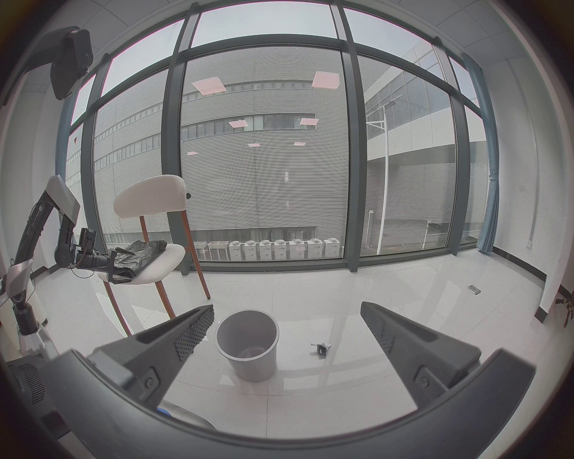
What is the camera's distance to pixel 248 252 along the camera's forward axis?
128.7 centimetres

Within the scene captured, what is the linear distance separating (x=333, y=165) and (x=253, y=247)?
0.923 m

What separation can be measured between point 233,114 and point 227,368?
155.7cm

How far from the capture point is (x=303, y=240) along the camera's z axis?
1277 mm

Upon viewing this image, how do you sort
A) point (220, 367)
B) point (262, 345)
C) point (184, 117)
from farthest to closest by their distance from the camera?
point (184, 117) → point (262, 345) → point (220, 367)

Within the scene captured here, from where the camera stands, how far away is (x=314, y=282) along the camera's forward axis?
3.566 ft

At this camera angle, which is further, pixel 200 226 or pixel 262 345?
pixel 200 226

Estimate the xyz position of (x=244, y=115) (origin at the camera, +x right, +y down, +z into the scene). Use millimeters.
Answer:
(-315, -885, 999)

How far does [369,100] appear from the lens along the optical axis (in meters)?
0.929

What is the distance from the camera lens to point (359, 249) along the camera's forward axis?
1.138 meters

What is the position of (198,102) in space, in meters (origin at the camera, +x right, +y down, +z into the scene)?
(-0.717, -1.050, 0.937)

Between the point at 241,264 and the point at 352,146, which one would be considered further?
the point at 241,264

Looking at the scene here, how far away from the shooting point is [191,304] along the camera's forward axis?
83.6 centimetres

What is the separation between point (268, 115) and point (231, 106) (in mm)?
309

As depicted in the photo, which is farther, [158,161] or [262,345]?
[158,161]

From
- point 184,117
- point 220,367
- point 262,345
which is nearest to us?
point 220,367

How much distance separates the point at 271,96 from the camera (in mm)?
957

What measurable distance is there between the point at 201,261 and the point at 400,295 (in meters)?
1.610

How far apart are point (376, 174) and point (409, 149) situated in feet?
1.473

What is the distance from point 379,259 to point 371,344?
0.865 meters

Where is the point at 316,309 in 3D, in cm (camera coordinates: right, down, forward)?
(17.8, 45.4, 83.6)

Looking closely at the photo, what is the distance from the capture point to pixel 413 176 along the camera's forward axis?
1.113 meters

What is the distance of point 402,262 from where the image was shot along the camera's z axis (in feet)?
4.071
